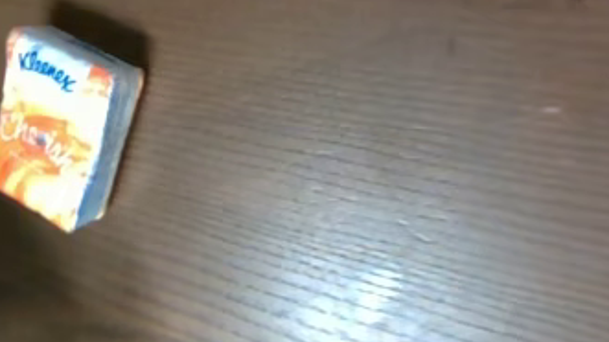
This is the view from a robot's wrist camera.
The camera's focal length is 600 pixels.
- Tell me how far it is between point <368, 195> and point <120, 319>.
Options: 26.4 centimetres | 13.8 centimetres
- 13.8 centimetres
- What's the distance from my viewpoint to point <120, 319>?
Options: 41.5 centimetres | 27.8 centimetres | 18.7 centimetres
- 27.8 centimetres
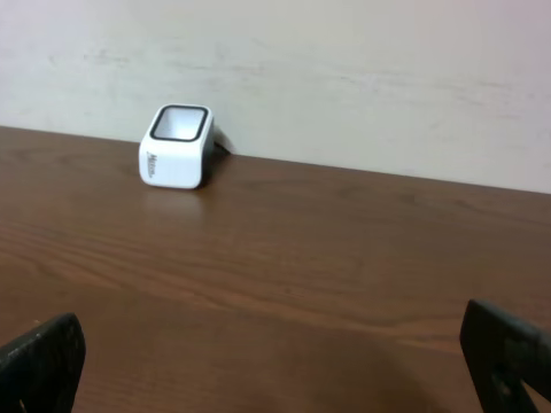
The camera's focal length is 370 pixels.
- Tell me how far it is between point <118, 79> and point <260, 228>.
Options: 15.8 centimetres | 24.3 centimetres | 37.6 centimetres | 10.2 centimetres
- 37.6 centimetres
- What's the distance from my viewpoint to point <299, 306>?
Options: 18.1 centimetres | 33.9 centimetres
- 33.9 centimetres
